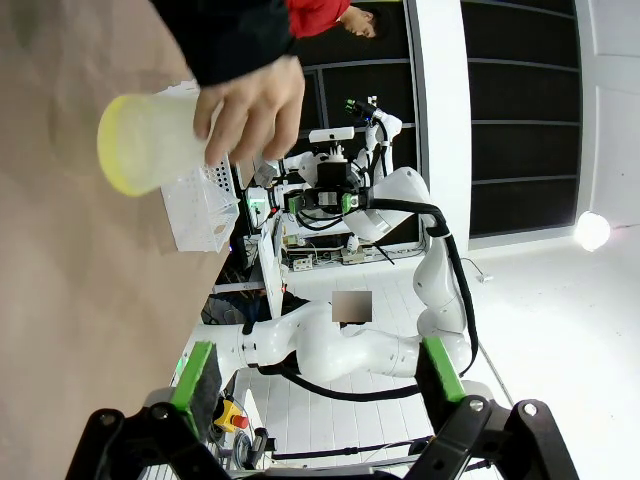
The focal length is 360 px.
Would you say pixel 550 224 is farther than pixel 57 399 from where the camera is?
Yes

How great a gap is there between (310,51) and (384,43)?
35.85 inches

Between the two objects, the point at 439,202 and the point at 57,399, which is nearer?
the point at 57,399

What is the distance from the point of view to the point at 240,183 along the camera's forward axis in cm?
173.9

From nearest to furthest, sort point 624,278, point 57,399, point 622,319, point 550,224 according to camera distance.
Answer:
1. point 57,399
2. point 622,319
3. point 624,278
4. point 550,224

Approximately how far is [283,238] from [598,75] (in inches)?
191.69

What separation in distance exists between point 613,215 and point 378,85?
148.37 inches

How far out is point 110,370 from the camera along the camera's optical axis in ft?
1.110

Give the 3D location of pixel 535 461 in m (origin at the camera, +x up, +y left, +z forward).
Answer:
(-0.059, -0.059, 0.074)

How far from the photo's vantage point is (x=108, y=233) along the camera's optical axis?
380 mm

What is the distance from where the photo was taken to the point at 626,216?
358.2 cm

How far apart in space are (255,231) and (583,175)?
5.267 m

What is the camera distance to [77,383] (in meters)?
0.275

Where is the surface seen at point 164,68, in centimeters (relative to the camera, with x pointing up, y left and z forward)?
(33.0, 28.6, 57.5)

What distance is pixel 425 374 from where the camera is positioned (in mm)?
123

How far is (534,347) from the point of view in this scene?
10.279 feet

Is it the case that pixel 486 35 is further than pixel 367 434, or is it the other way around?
pixel 486 35

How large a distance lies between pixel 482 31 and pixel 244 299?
4268 millimetres

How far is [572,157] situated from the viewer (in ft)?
14.769

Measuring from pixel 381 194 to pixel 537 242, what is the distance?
5324 millimetres

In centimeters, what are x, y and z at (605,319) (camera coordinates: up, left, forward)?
(-84.9, -333.2, 320.0)

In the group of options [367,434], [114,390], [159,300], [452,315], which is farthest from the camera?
[367,434]

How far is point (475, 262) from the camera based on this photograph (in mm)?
4663
